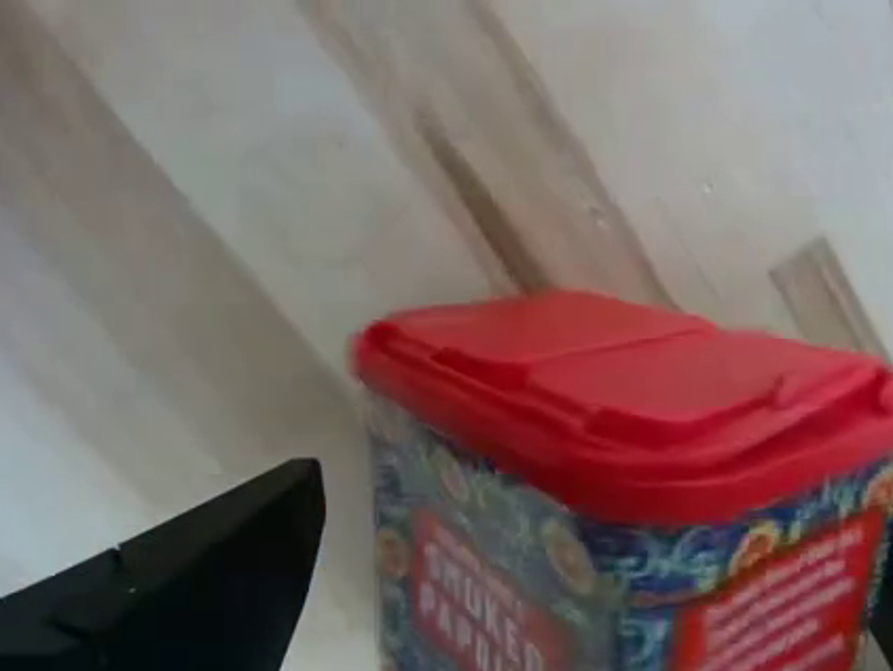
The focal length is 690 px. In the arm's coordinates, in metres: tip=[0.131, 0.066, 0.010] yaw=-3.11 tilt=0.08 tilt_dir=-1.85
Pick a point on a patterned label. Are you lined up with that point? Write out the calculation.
Patterned label: pixel (640, 604)
Spot straight below the gripper: (589, 490)
Error right in the picture ≈ -0.001 m
Error up in the picture ≈ 0.011 m (measured in the arm's xy plane; from this camera angle, the point appears below the landing spot)
Picture right, in the arm's axes = (cos(yaw), sin(yaw)) = (cos(-3.11), sin(-3.11)) = (-1.000, -0.032)
Picture up, in the arm's axes = (-sin(yaw), cos(yaw)) = (0.032, -1.000)
Move = error right × picture right + error up × picture up = -0.001 × (-1.000, -0.032) + 0.011 × (0.032, -1.000) = (0.001, -0.011) m
Goal = tip + move = (0.131, 0.066) + (0.001, -0.011) = (0.132, 0.055) m
Length of the move = √(0.001² + (-0.011)²) = 0.011 m
Lined up (within 0.02 m)? 0.011 < 0.02, so yes
